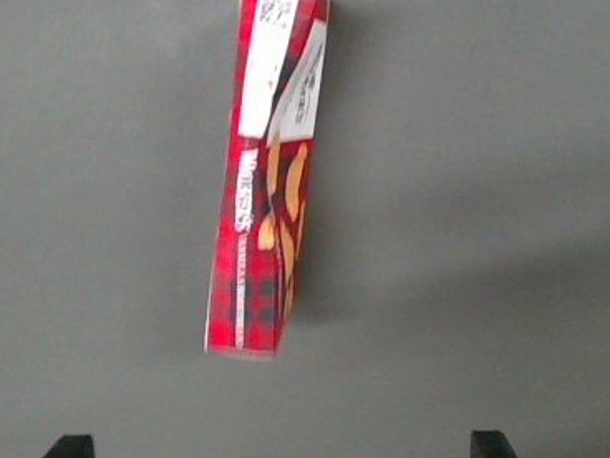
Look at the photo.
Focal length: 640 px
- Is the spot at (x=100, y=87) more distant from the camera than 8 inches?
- Yes
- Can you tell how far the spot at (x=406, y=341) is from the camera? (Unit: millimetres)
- Close to 467 millimetres.
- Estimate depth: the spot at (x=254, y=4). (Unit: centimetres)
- Maybe 32.2 centimetres.
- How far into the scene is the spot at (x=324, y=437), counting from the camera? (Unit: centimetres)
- It's roughly 49.2 centimetres from the lens.
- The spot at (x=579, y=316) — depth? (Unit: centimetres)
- 45.2 centimetres, roughly.
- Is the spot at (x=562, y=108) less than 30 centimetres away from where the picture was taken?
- No
